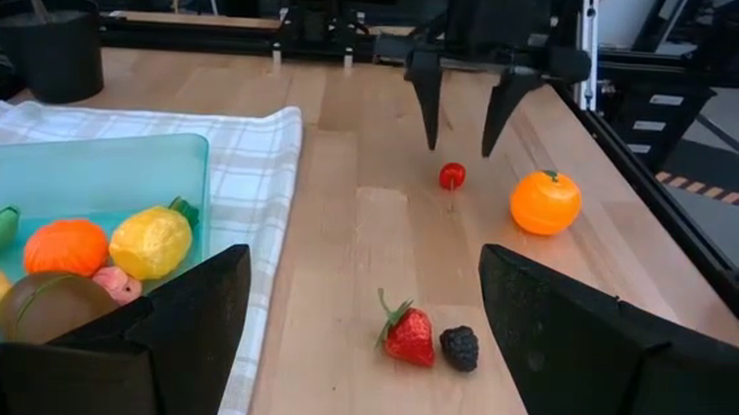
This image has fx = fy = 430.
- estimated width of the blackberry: 21mm
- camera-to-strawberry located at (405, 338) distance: 259mm
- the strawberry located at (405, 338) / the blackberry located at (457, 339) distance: 36mm
